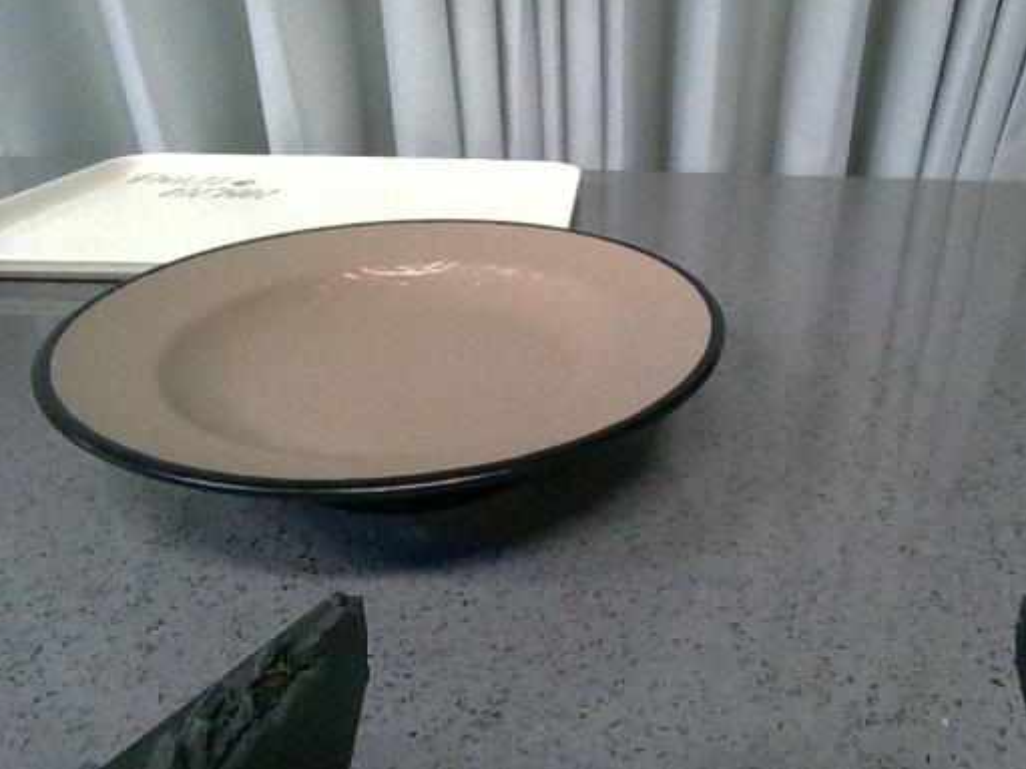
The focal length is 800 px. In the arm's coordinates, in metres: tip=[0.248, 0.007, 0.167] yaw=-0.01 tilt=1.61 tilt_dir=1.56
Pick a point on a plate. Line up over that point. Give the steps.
Plate: pixel (374, 360)
Going straight down, the gripper lands: below the picture
Gap right in the picture ~ -0.102 m
Gap up in the picture ~ 0.216 m
Picture right, in the arm's axes = (cos(yaw), sin(yaw)) = (cos(-0.01), sin(-0.01)) = (1.000, -0.010)
Picture up, in the arm's axes = (-sin(yaw), cos(yaw)) = (0.010, 1.000)
Move = gap right * picture right + gap up * picture up = -0.102 * (1.000, -0.010) + 0.216 * (0.010, 1.000) = (-0.100, 0.217) m
Goal = tip + move = (0.248, 0.007) + (-0.100, 0.217) = (0.148, 0.224) m
Length of the move = sqrt((-0.100)**2 + 0.217**2) = 0.239 m
Already lined up (within 0.02 m)? 0.239 >= 0.02, so no
